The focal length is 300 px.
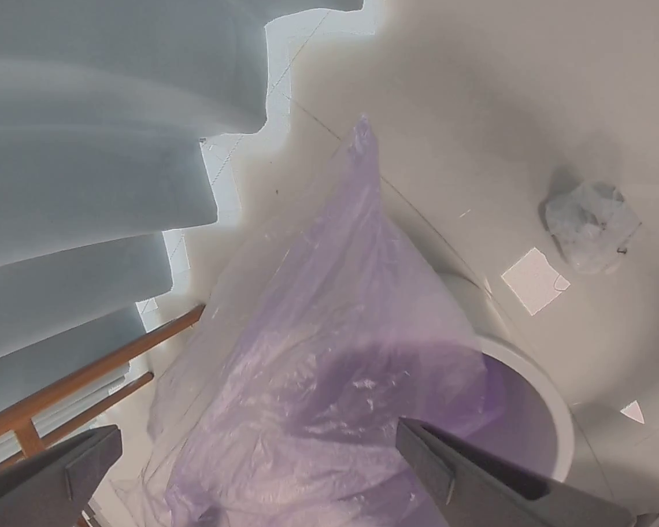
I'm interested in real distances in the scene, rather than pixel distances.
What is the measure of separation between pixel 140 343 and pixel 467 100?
0.565 meters

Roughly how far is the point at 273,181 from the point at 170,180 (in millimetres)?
152

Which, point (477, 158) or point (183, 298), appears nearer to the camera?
point (477, 158)

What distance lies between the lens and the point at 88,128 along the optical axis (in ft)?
0.794

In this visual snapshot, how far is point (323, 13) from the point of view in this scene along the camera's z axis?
0.356 metres

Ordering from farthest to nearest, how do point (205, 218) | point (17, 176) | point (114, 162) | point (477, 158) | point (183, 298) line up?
point (183, 298)
point (205, 218)
point (477, 158)
point (114, 162)
point (17, 176)

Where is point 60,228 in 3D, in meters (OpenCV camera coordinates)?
(-0.262, -0.041, 0.221)

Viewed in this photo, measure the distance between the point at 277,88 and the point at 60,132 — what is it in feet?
0.981

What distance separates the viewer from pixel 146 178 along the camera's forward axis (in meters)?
0.325

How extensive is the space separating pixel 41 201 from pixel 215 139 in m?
0.308

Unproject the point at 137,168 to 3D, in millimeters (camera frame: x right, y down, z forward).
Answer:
(-230, -123, 311)

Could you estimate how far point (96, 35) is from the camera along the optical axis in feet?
0.464

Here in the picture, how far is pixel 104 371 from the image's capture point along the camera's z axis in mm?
329

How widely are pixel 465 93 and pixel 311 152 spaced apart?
21.2 cm

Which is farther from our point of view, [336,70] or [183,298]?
[183,298]

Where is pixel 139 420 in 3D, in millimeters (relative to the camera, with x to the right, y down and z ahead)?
(-607, 520, 772)

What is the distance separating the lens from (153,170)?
1.101ft

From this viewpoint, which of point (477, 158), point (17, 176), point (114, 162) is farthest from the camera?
point (477, 158)

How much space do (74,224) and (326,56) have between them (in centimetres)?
38.0

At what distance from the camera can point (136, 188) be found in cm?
31.2

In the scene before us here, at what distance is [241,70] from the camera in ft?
1.027

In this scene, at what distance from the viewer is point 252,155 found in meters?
0.444

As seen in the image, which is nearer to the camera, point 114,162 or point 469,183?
point 114,162
